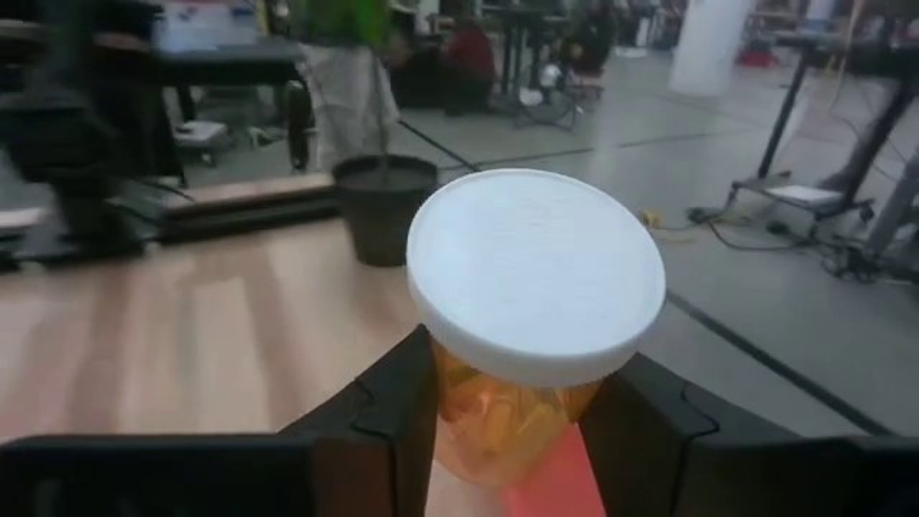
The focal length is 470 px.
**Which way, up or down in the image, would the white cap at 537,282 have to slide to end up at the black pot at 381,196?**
Up

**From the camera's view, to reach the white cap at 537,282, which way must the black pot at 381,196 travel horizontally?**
Right

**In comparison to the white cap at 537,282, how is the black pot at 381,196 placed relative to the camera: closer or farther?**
Farther

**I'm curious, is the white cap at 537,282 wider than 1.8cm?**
Yes

